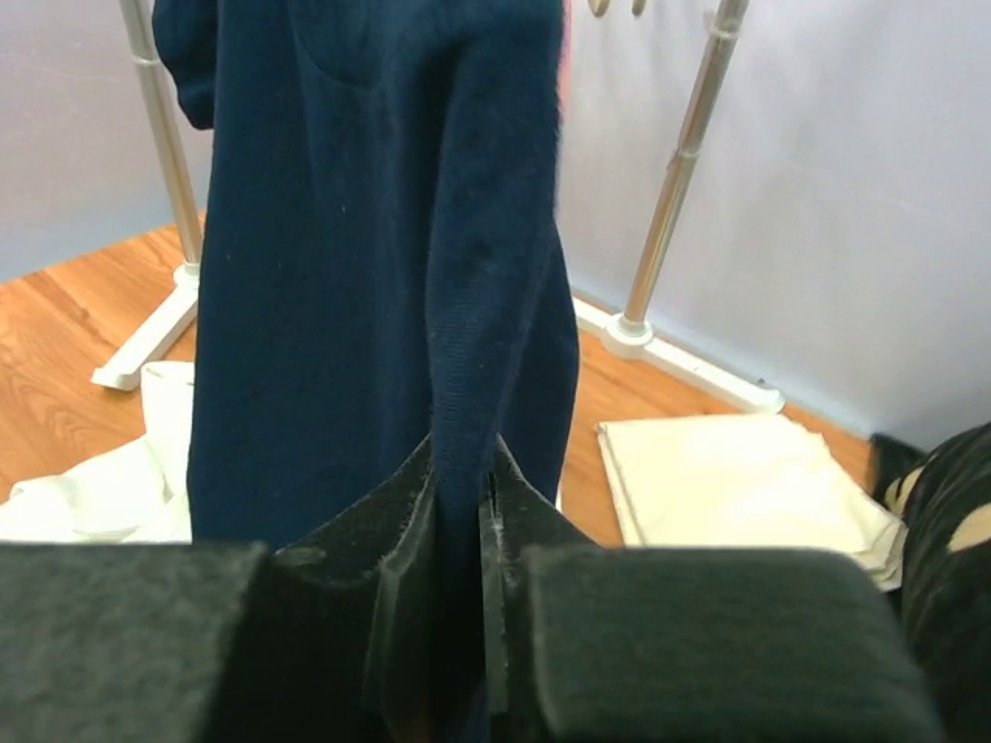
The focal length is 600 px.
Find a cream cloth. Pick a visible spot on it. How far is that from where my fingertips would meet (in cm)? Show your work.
Where the fingertips would meet: pixel (464, 447), depth ~ 14.9 cm
Cream cloth: pixel (706, 480), depth ~ 56.9 cm
Ahead = object depth - fingertip depth = 56.9 - 14.9 = 42.0 cm
Right of the fingertips ~ 21.1 cm
Down from the fingertips ~ 8.8 cm
Distance = sqrt(ahead**2 + right**2 + down**2) = sqrt(42.0**2 + 21.1**2 + 8.8**2) = 47.8 cm
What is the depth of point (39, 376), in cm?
57.9
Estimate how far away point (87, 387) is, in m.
0.58
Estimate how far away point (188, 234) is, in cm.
65.4
